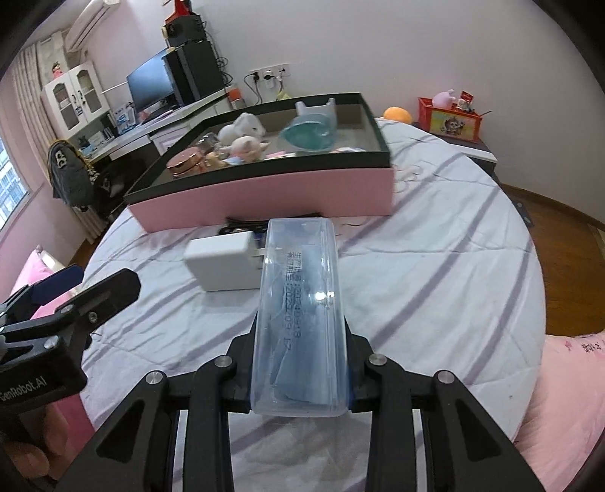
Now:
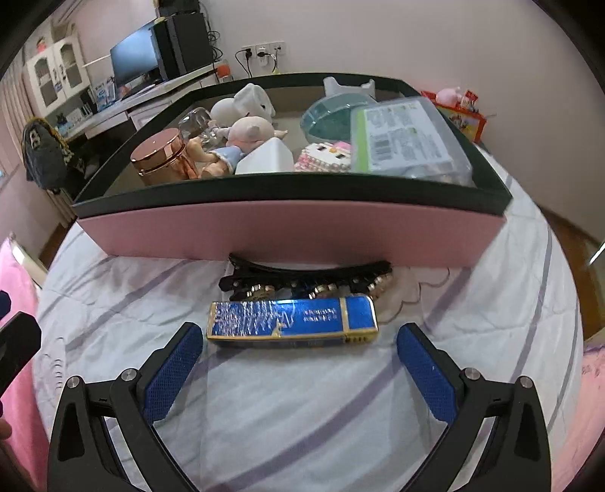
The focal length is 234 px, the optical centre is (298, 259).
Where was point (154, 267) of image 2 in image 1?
[179, 232]
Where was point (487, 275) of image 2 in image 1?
[403, 218]
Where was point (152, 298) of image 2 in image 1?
[177, 248]
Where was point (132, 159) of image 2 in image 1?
[168, 166]
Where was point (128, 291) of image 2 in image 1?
[162, 247]
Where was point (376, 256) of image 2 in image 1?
[312, 210]
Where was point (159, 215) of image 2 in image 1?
[185, 195]
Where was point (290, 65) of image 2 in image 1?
[295, 85]
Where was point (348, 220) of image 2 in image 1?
[283, 185]
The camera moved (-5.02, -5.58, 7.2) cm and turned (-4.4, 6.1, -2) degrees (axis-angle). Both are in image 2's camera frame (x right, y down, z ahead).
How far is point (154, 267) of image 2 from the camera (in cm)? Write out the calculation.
Match in image 1: (179, 232)
Lens distortion: too large to triangulate
Depth by eye ≈ 13.8 cm
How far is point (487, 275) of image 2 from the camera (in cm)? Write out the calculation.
Match in image 1: (403, 218)
Lens distortion: too large to triangulate
Depth by eye ≈ 11.4 cm
